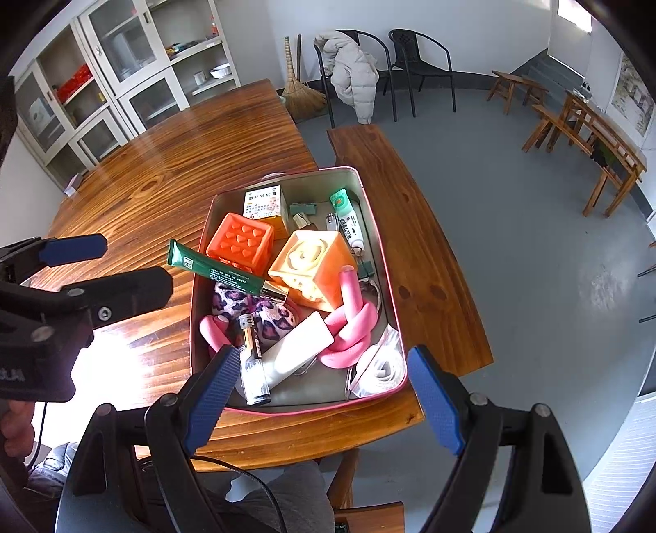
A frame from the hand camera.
<question>The pink-edged tin @ [368, 231] is how far from the camera?
(1) 0.24 m
(2) 0.13 m
(3) 0.47 m
(4) 0.90 m</question>
<answer>1</answer>
<question>Are the camera and the spot at [146, 155] separated by more than 0.3 m?
(1) No
(2) Yes</question>
<answer>2</answer>
<question>Please report the distance between the lens and the spot at [226, 239].
(1) 0.97 m
(2) 0.60 m
(3) 0.23 m
(4) 0.37 m</question>
<answer>3</answer>
<question>So which is further, the spot at [463, 176] or the spot at [453, 279]?
(1) the spot at [463, 176]
(2) the spot at [453, 279]</question>
<answer>1</answer>
<question>The spot at [435, 123] or the spot at [537, 306]: which one is farther away from the camera?
(1) the spot at [537, 306]
(2) the spot at [435, 123]</question>
<answer>2</answer>
<question>Estimate, in the real 3D scene, the distance from the pink-edged tin @ [368, 231] to the spot at [453, 279].
(1) 0.74 m
(2) 0.43 m</question>
<answer>2</answer>
